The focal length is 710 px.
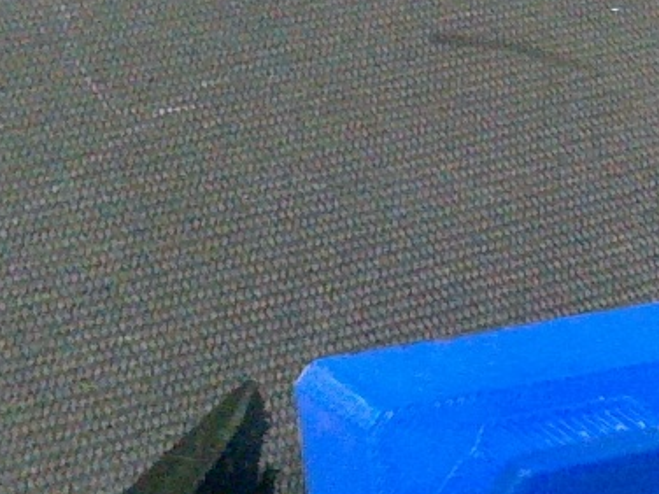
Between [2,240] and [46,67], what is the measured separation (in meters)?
0.039

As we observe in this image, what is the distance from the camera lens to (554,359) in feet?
0.219

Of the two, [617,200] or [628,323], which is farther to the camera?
[617,200]

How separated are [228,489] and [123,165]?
0.279ft

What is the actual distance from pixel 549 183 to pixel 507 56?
3.2cm

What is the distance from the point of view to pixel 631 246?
134mm

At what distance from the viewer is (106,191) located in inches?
5.73

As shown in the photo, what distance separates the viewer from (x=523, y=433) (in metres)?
0.063

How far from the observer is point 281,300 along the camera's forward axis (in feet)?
0.438

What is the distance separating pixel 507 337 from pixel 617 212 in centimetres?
7.7

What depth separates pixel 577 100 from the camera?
0.484ft

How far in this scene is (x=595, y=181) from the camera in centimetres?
14.0

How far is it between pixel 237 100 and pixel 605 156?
0.078 metres

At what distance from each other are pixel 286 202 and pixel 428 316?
1.42 inches

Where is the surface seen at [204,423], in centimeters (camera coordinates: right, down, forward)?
(-1.5, 2.2, 9.0)

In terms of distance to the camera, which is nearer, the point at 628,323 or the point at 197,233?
the point at 628,323

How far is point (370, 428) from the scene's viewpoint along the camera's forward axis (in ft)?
0.211

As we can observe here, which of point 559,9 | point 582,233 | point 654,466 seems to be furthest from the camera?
point 559,9

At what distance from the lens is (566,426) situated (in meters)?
0.062

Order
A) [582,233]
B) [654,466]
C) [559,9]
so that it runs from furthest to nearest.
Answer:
1. [559,9]
2. [582,233]
3. [654,466]

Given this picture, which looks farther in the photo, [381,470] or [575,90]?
[575,90]

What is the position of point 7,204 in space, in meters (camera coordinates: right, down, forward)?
(-0.061, -0.008, 0.146)

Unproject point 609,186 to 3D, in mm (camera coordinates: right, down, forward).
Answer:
(57, -12, 139)
